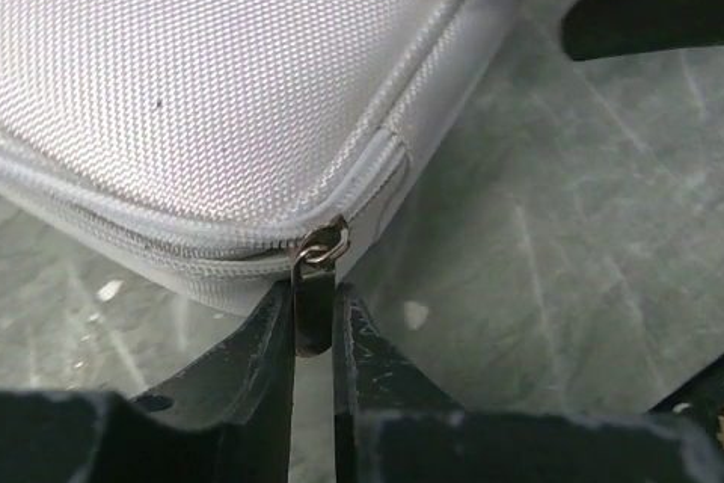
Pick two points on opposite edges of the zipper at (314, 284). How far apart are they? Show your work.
Actual size ≈ 1.0 cm
Opposite edges: (291, 280), (335, 288)
Apparent size = sqrt((335 - 291)^2 + (288 - 280)^2) = 45 px
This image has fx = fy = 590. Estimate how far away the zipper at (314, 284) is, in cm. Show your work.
Distance from the camera = focal length * actual size / apparent size = 590 * 1.0 / 45 = 13.1 cm
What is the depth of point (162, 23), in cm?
12.8
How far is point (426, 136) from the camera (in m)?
0.14
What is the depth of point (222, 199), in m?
0.12
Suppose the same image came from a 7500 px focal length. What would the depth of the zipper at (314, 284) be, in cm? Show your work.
Distance from the camera = focal length * actual size / apparent size = 7500 * 1.0 / 45 = 166.7 cm
